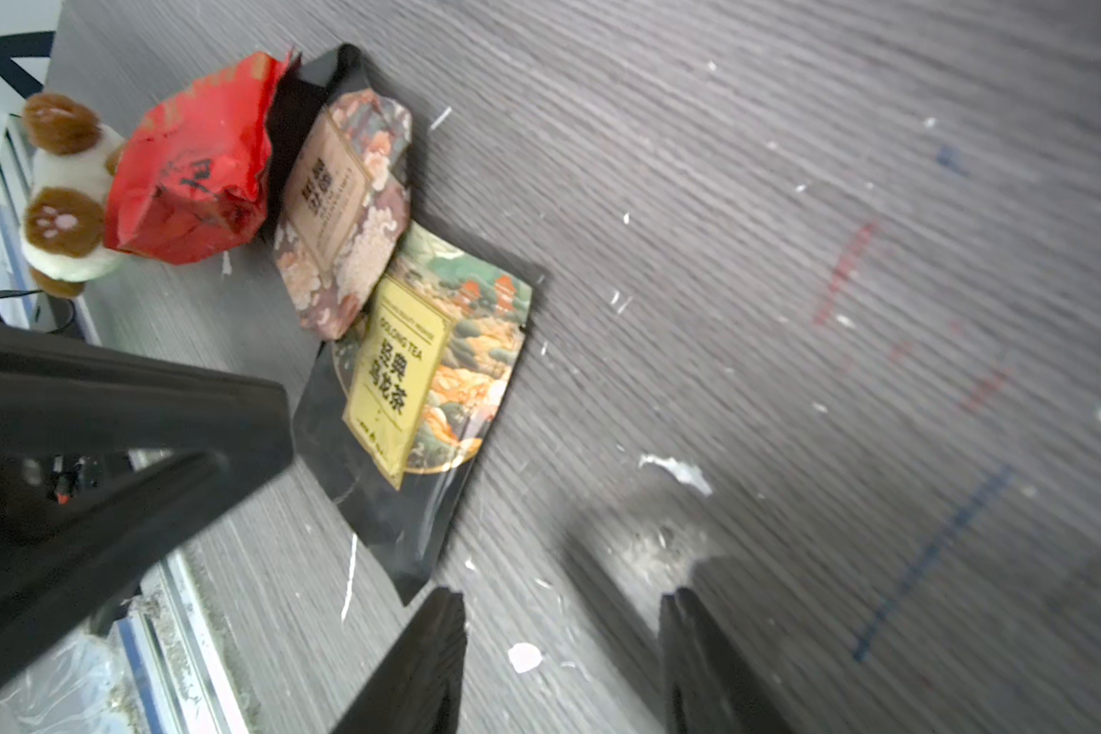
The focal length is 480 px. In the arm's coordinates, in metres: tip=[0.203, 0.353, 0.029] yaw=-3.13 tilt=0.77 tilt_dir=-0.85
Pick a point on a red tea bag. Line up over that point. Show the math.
Red tea bag: at (187, 199)
Going straight down, the gripper lands at: (574, 609)
Gap right in the image ≈ -0.138 m
Gap up in the image ≈ 0.097 m
Image right, in the arm's axes = (cos(yaw), sin(yaw)) = (cos(-3.13), sin(-3.13)) = (-1.000, -0.012)
Image up, in the arm's axes = (-sin(yaw), cos(yaw)) = (0.012, -1.000)
Move = gap right · image right + gap up · image up = -0.138 · (-1.000, -0.012) + 0.097 · (0.012, -1.000) = (0.139, -0.095) m
Goal = tip + move = (0.203, 0.353) + (0.139, -0.095) = (0.342, 0.258) m
Length of the move = √(0.139² + (-0.095)²) = 0.168 m
Lined up before moving (within 0.02 m)? 0.168 ≥ 0.02, so no
